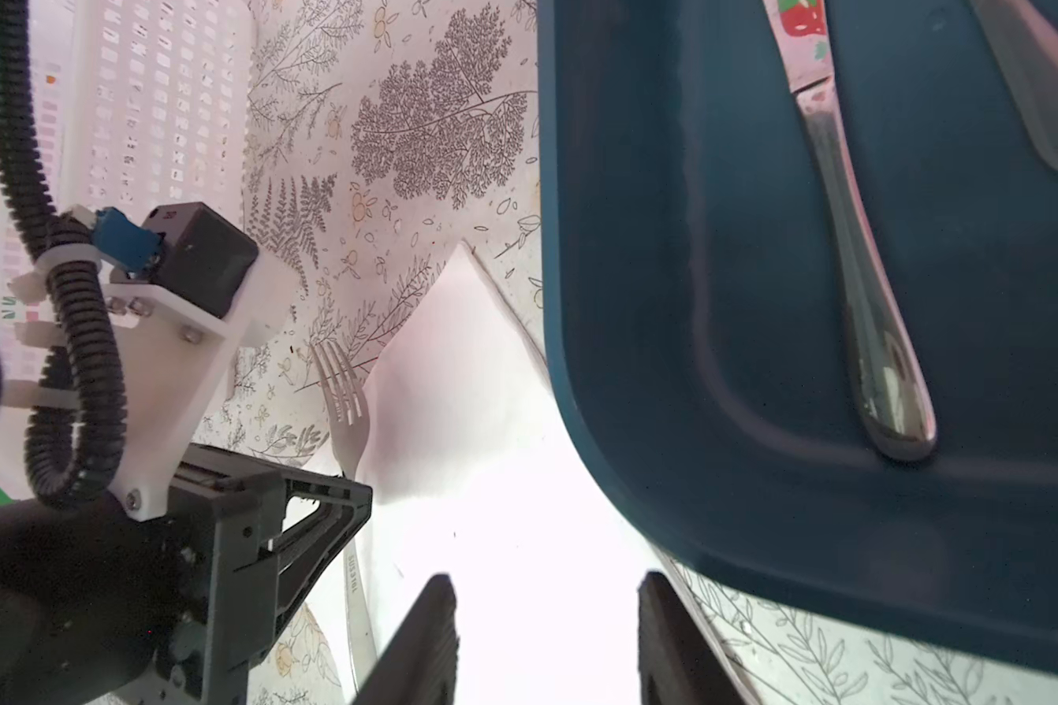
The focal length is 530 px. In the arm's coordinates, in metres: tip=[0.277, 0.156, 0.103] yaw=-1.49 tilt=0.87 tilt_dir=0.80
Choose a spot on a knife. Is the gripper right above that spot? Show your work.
Knife: at (840, 170)
Spot straight below the gripper: (717, 513)
Offset right in the picture ≈ 0.041 m
Offset up in the picture ≈ 0.091 m
Picture right, in the arm's axes = (cos(yaw), sin(yaw)) = (cos(-1.49), sin(-1.49)) = (0.081, -0.997)
Picture up, in the arm's axes = (-sin(yaw), cos(yaw)) = (0.997, 0.081)
Move = offset right · picture right + offset up · picture up = 0.041 · (0.081, -0.997) + 0.091 · (0.997, 0.081) = (0.094, -0.034) m
New position = tip + move = (0.277, 0.156) + (0.094, -0.034) = (0.371, 0.122) m
Length of the move = √(0.094² + (-0.034)²) = 0.100 m
Lined up (within 0.02 m)? 0.100 ≥ 0.02, so no
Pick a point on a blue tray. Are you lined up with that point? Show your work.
Blue tray: at (616, 253)
Spot straight below the gripper: (717, 513)
Offset right in the picture ≈ -0.008 m
Offset up in the picture ≈ 0.070 m
Picture right, in the arm's axes = (cos(yaw), sin(yaw)) = (cos(-1.49), sin(-1.49)) = (0.081, -0.997)
Picture up, in the arm's axes = (-sin(yaw), cos(yaw)) = (0.997, 0.081)
Move = offset right · picture right + offset up · picture up = -0.008 · (0.081, -0.997) + 0.070 · (0.997, 0.081) = (0.069, 0.014) m
New position = tip + move = (0.277, 0.156) + (0.069, 0.014) = (0.346, 0.170) m
Length of the move = √(0.069² + 0.014²) = 0.070 m
Lined up (within 0.02 m)? 0.070 ≥ 0.02, so no
